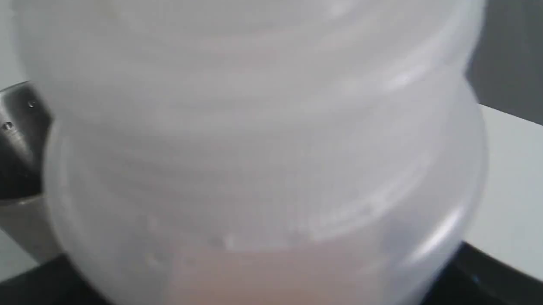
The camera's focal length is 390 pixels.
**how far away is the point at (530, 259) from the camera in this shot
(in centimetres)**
Around 28.3 centimetres

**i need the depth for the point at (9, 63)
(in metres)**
Around 0.419 metres

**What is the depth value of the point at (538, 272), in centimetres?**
Around 27.5 centimetres

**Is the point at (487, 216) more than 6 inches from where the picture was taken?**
Yep

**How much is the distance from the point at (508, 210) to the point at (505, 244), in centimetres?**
Around 3.5 centimetres

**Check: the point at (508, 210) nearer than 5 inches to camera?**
Nope

